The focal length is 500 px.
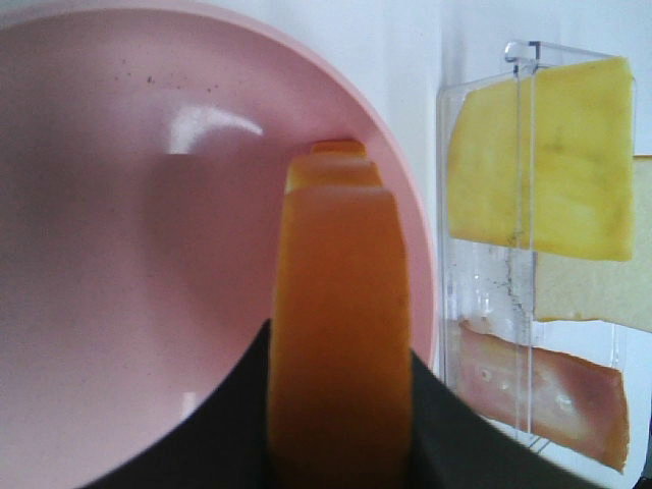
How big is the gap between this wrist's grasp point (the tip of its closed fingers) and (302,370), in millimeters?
53

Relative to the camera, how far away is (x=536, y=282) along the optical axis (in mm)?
327

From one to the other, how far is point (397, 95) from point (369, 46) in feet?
0.09

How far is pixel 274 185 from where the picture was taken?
0.596 feet

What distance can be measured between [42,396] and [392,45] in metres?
0.19

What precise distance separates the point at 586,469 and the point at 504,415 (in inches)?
10.79

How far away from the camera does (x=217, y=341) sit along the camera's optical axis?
0.17 m

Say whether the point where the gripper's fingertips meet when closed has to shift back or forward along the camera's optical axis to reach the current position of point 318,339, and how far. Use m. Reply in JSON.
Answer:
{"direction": "back", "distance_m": 0.051}

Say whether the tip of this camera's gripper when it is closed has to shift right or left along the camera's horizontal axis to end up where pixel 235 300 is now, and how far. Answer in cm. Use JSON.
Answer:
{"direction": "left", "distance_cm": 3.1}

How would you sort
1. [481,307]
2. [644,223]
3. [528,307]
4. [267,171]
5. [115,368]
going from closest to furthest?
1. [115,368]
2. [267,171]
3. [528,307]
4. [481,307]
5. [644,223]

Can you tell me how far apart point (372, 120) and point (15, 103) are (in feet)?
0.35

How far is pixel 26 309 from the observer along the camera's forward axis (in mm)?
133

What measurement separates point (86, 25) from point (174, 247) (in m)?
0.07

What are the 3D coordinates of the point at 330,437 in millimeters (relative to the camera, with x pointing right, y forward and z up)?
(1, 68, -29)

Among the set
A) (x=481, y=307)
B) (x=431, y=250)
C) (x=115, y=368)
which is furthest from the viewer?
(x=481, y=307)

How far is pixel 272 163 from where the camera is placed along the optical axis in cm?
17.9

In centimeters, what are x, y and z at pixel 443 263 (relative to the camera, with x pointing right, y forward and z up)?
(6.4, 27.0, -2.2)

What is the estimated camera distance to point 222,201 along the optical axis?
0.558 feet

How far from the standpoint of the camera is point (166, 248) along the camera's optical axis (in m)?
0.16

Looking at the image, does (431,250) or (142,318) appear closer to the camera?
(142,318)

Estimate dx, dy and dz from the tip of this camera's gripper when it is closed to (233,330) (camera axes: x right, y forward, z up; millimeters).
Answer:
(-32, 58, -7)

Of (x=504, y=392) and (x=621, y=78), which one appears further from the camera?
(x=504, y=392)

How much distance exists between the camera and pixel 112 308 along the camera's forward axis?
148mm

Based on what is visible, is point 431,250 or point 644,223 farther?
point 644,223

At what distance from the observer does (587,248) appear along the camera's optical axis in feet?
0.69

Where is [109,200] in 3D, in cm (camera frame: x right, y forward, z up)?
(-6.1, 14.5, 0.6)
